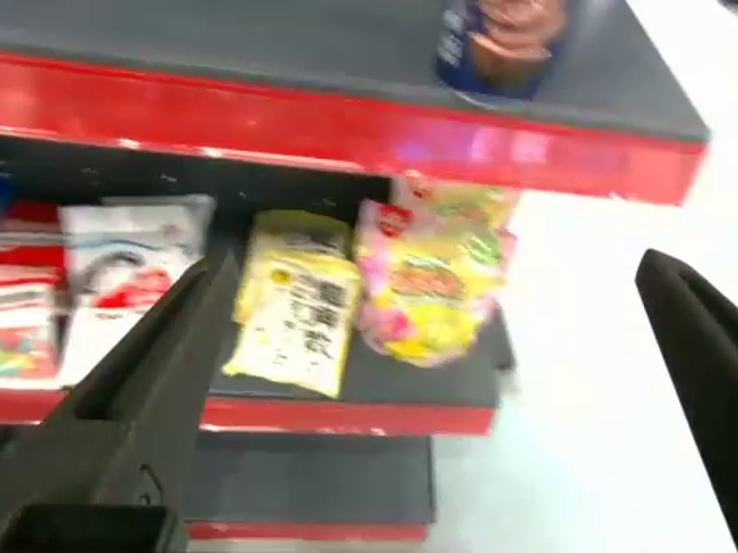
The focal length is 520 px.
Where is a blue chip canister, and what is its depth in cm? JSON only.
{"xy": [500, 42], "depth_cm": 26.5}
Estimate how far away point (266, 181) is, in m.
0.727
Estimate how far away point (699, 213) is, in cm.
172.4
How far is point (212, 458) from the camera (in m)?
0.946
